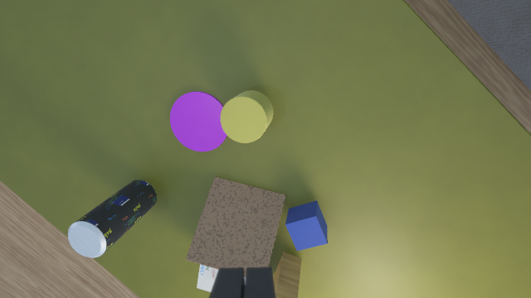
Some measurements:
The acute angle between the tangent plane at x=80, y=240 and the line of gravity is 90°.
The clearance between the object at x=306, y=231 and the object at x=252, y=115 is 12.7 cm.
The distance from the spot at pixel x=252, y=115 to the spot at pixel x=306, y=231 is 17.7 cm.
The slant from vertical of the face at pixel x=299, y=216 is 1°.
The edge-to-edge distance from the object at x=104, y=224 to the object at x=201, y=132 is 9.3 cm.
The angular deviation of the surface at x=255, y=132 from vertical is 90°.
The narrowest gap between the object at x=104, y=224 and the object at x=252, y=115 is 17.8 cm.
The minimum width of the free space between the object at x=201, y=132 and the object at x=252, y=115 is 0.6 cm.
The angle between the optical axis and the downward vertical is 21°.
